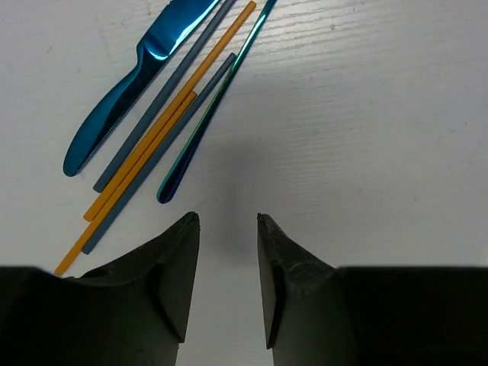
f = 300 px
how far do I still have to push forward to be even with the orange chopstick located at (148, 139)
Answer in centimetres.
7.2 centimetres.
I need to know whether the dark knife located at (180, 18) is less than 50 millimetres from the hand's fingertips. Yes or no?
No
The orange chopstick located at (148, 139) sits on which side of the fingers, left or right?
Left for the orange chopstick located at (148, 139).
